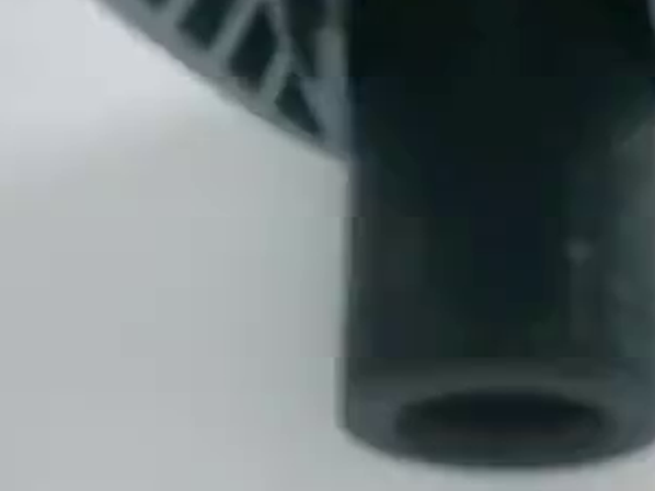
farther one between the black cylindrical sleeve near column 504, row 198 and the surface at column 112, row 443: the surface at column 112, row 443
depth to the surface at column 640, row 332: 8 cm
the surface at column 616, row 417 range from camera: 9 cm
farther target (the surface at column 323, row 474, the surface at column 507, row 270): the surface at column 323, row 474
